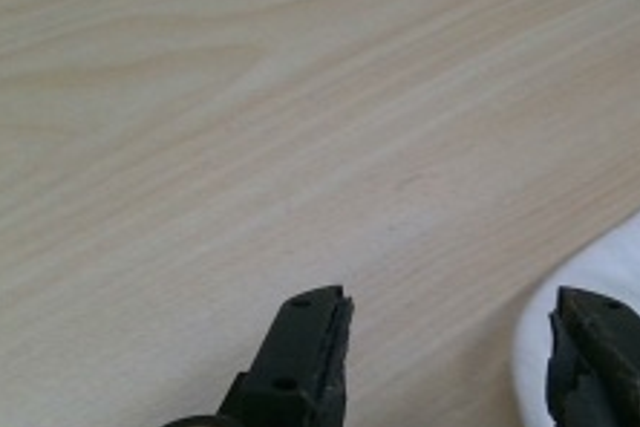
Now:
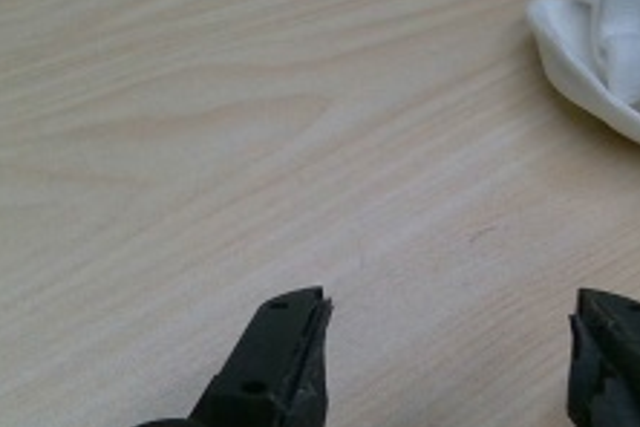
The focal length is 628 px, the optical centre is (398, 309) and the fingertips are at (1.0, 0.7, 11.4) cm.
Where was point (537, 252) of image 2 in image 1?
[464, 199]
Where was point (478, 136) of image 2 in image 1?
[410, 87]
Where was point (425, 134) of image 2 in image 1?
[356, 85]
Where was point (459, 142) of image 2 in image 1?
[390, 93]
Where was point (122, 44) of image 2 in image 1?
out of view
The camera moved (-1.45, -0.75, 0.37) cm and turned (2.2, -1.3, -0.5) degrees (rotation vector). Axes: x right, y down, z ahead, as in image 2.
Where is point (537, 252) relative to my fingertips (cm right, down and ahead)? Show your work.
In image 1: (464, 199)
Lens distortion: small
Without the rotation = (464, 199) rotated by (-2.2, 1.3, 0.5) degrees = (479, 224)
Parallax in x = 479 - 537 = -58 px
Pixels from centre = 479 - 398 = 81 px
Depth = (focal length · move right - pixels from centre · move ahead) / parallax = (628 · (-1.45) - 81 · 0.37) / (-58) = (-910.6 - 29.97) / (-58) = -940.57 / (-58) = 16.2 cm
Right of the camera = (x - centre x) · depth / focal length = (537 - 398) · 16.2 / 628 = 3.6 cm
Down from the camera = (y - centre y) · depth / focal length = (252 - 309) · 16.2 / 628 = -1.5 cm
From the fingertips = (right, down, depth) - fingertips = (3.6, -1.5, 16.2) - (1.0, 0.7, 11.4) = (2.6, -2.2, 4.8) cm
Is that point where the fingertips would close? no
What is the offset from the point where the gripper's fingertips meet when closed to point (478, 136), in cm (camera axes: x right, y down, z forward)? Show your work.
In image 1: (410, 87)
Lens distortion: small
Without the rotation = (410, 87) rotated by (-2.2, 1.3, 0.5) degrees = (426, 114)
Parallax in x = 426 - 478 = -52 px
Pixels from centre = 426 - 398 = 28 px
Depth = (focal length · move right - pixels from centre · move ahead) / parallax = (628 · (-1.45) - 28 · 0.37) / (-52) = (-910.6 - 10.36) / (-52) = -920.96 / (-52) = 17.7 cm
Right of the camera = (x - centre x) · depth / focal length = (478 - 398) · 17.7 / 628 = 2.3 cm
Down from the camera = (y - centre y) · depth / focal length = (136 - 309) · 17.7 / 628 = -4.9 cm
From the fingertips = (right, down, depth) - fingertips = (2.3, -4.9, 17.7) - (1.0, 0.7, 11.4) = (1.3, -5.6, 6.3) cm
Is that point where the fingertips would close? no
